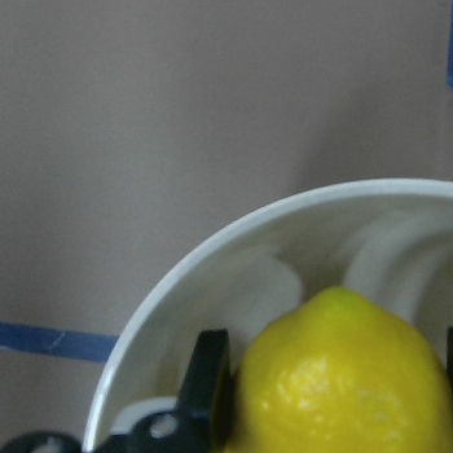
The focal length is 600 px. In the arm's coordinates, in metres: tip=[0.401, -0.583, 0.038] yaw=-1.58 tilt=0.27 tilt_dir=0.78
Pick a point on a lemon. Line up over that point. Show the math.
Lemon: at (339, 377)
Going straight down, the gripper lands at: (336, 360)
Offset right in the image ≈ 0.005 m
Offset up in the image ≈ 0.005 m (measured in the arm's xy plane; from this camera angle, the point appears below the landing spot)
Image right, in the arm's axes = (cos(yaw), sin(yaw)) = (cos(-1.58), sin(-1.58)) = (-0.009, -1.000)
Image up, in the arm's axes = (-sin(yaw), cos(yaw)) = (1.000, -0.009)
Move = offset right * image right + offset up * image up = 0.005 * (-0.009, -1.000) + 0.005 * (1.000, -0.009) = (0.005, -0.005) m
Target = tip + move = (0.401, -0.583) + (0.005, -0.005) = (0.406, -0.588) m
Length of the move = sqrt(0.005^2 + (-0.005)^2) = 0.007 m
Lined up before moving (within 0.02 m)? 0.007 < 0.02, so yes
